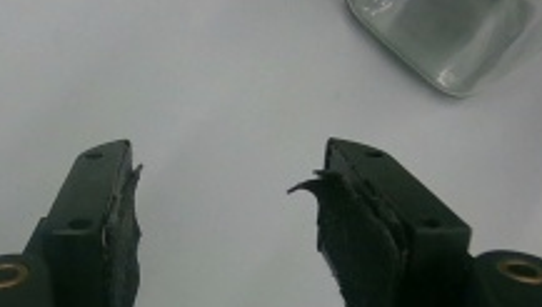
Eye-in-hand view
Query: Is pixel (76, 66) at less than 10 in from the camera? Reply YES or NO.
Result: YES
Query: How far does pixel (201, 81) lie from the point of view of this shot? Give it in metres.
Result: It's about 0.212 m away.
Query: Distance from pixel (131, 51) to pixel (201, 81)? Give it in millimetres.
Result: approx 30 mm
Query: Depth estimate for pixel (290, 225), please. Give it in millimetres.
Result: Somewhere near 200 mm.
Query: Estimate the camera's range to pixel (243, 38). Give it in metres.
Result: Maybe 0.225 m.
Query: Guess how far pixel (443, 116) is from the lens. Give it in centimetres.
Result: The depth is 23.8 cm.
